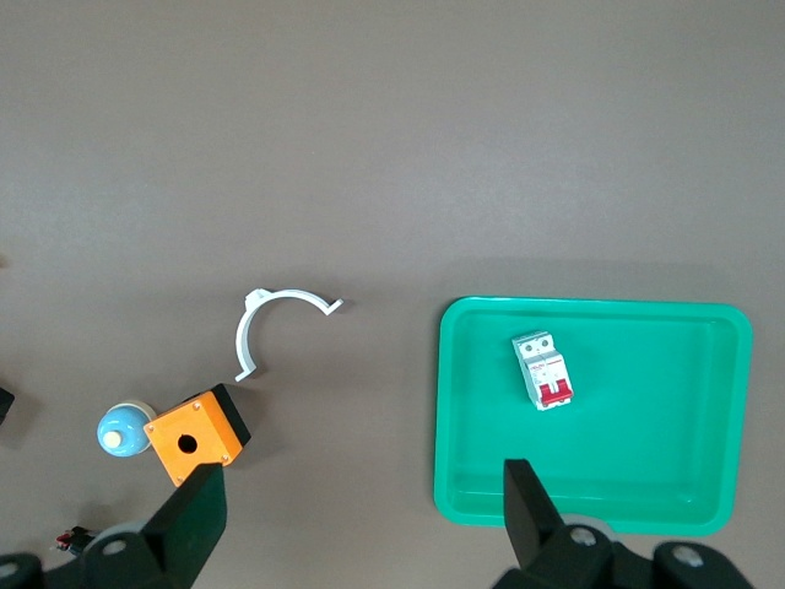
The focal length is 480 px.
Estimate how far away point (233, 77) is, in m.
0.522
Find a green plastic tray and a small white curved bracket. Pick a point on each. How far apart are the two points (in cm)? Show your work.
Green plastic tray: at (639, 454), depth: about 55.0 cm
Small white curved bracket: at (258, 297), depth: about 53.8 cm
Gap in the image plane: about 47.7 cm
Depth gap = 55.0 - 53.8 = 1.2 cm
Total distance = sqrt(gap in the image plane^2 + depth gap^2) = sqrt(47.7^2 + 1.2^2) = 47.7 cm
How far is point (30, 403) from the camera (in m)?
0.586
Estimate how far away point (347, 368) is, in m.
0.557
